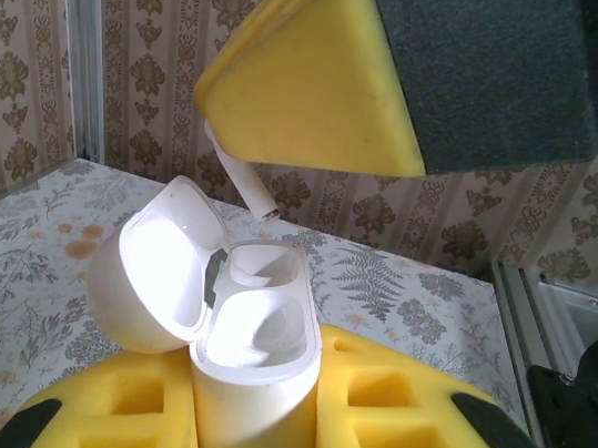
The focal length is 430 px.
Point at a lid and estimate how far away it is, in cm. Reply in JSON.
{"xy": [148, 270], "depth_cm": 6.6}
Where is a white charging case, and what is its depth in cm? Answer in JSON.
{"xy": [254, 344], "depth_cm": 7.1}
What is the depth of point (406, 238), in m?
0.698
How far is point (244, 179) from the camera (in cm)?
9.7
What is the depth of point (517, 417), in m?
0.424
